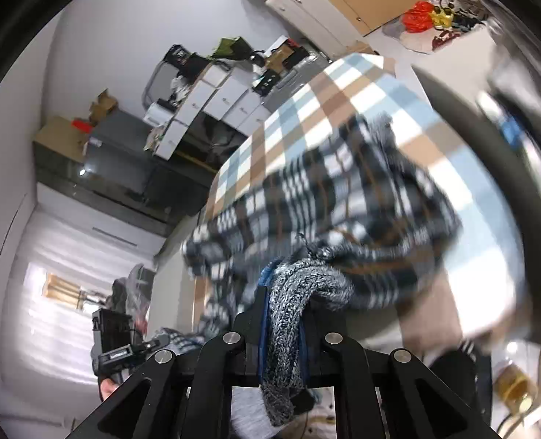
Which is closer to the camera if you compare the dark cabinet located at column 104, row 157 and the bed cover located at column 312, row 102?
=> The bed cover.
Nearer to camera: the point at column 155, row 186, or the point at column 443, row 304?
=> The point at column 443, row 304.
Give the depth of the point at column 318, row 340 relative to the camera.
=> 0.08 m.
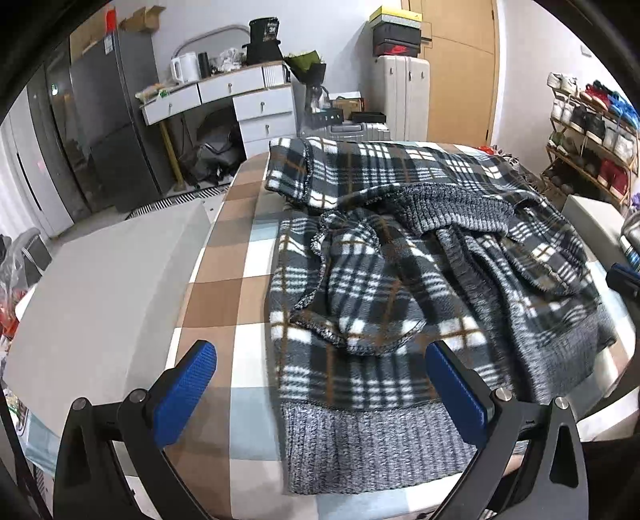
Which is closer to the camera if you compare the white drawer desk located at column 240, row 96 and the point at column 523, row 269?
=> The point at column 523, row 269.
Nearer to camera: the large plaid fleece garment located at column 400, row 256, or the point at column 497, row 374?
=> The point at column 497, row 374.
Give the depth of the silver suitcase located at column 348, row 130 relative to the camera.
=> 1.05 m.
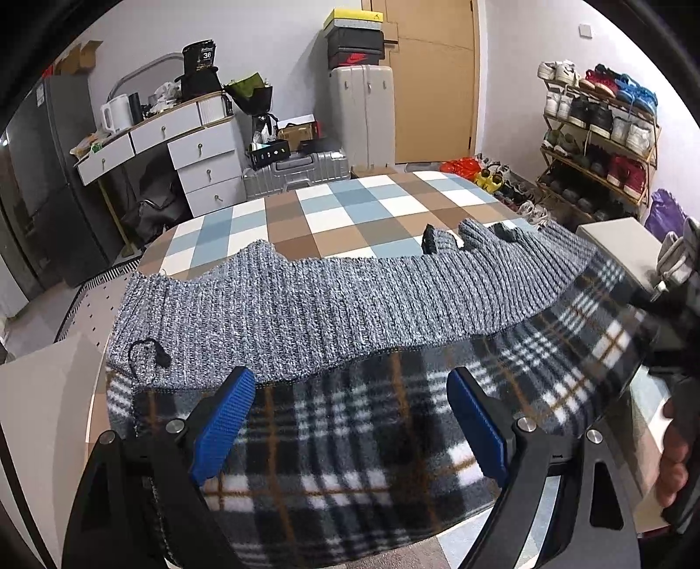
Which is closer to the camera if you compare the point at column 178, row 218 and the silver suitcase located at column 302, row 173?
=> The silver suitcase located at column 302, row 173.
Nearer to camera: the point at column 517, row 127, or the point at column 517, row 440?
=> The point at column 517, row 440.
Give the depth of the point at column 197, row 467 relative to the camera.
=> 0.05 m.
